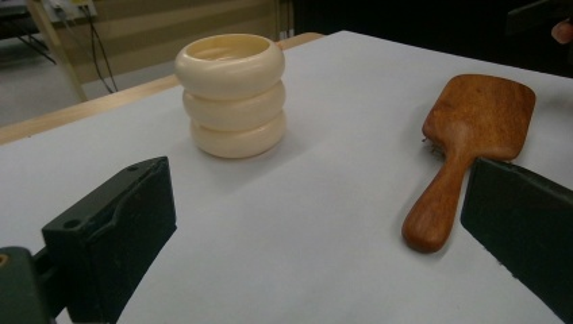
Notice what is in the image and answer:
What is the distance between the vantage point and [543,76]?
428 millimetres

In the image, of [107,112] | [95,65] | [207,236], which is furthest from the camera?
[95,65]

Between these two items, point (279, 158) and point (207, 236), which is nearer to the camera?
point (207, 236)

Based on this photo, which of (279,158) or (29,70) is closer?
(279,158)

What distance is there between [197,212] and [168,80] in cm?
35.5

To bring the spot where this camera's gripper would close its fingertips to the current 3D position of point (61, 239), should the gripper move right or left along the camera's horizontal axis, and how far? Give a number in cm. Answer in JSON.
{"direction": "left", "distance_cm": 5.3}

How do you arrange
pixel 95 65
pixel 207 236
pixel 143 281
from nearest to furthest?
pixel 143 281 → pixel 207 236 → pixel 95 65

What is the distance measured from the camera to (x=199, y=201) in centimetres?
25.5

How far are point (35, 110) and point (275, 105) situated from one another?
228.6 centimetres

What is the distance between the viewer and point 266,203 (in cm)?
25.2

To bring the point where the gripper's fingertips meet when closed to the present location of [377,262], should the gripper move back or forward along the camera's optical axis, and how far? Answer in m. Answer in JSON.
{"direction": "forward", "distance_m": 0.093}

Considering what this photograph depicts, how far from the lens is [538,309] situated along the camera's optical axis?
0.585 feet

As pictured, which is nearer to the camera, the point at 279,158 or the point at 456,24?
the point at 279,158

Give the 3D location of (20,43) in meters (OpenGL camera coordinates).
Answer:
(-2.603, 1.162, -2.859)

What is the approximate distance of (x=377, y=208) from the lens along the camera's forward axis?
9.60 inches

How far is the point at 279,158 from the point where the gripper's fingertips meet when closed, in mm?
189

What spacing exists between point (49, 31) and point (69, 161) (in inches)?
50.63

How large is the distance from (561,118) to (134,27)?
4.974ft

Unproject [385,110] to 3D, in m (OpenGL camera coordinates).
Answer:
(0.125, 0.066, -0.370)

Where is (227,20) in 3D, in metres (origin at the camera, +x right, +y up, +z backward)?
(-0.309, 0.742, -1.532)

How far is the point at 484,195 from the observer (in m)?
0.09

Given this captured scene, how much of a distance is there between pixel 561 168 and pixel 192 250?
34.1cm

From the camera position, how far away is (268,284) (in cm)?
19.4

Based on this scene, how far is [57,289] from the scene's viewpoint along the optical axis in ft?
0.18

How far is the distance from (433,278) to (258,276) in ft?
0.38

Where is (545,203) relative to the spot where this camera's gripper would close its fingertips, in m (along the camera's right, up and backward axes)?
(0.052, -0.008, 0.042)

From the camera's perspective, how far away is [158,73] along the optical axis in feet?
4.84
